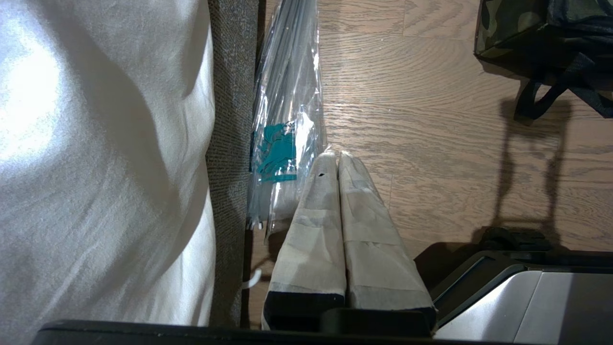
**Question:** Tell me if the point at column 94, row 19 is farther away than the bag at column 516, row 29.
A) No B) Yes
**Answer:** A

